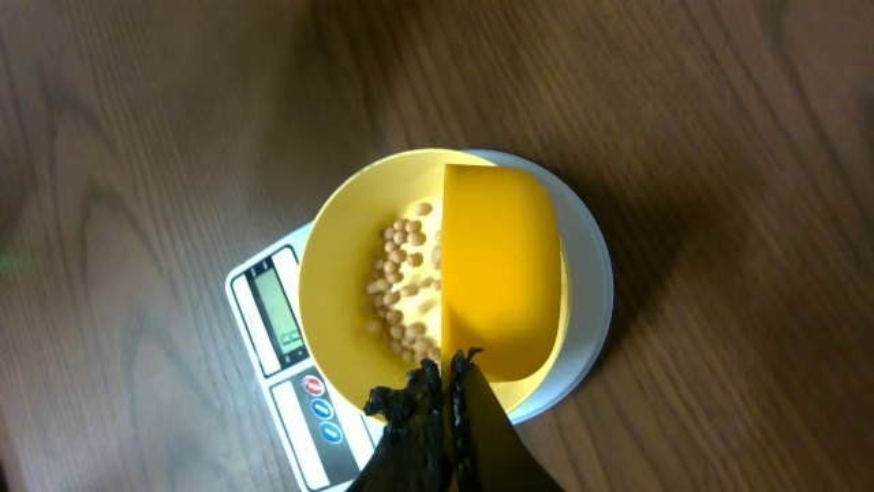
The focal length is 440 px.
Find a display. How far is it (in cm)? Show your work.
Location: (283, 325)
Edge pixels: (263, 274), (293, 349)
Span in pixels = sqrt((293 - 263)^2 + (349 - 274)^2) = 81 px
True span: about 5.0 cm
Depth = focal length * true span / span in pixels = 440 * 5.0 / 81 = 27.2 cm
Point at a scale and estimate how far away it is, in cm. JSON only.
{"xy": [329, 438], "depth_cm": 26.0}
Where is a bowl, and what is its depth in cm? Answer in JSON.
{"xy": [399, 182], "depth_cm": 20.8}
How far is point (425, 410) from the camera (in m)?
0.078
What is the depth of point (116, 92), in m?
0.344
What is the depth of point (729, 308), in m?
0.231
